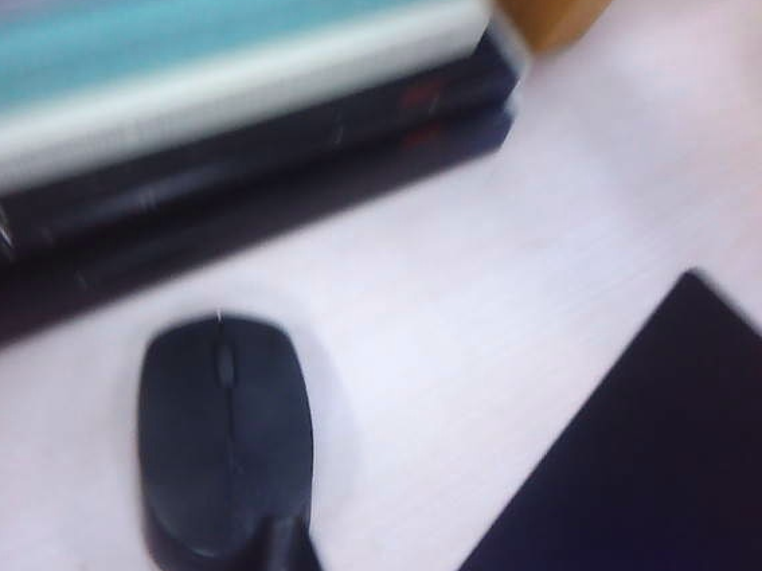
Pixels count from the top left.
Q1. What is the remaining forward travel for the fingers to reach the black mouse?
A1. 3.4 inches

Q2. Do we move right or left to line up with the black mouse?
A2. left

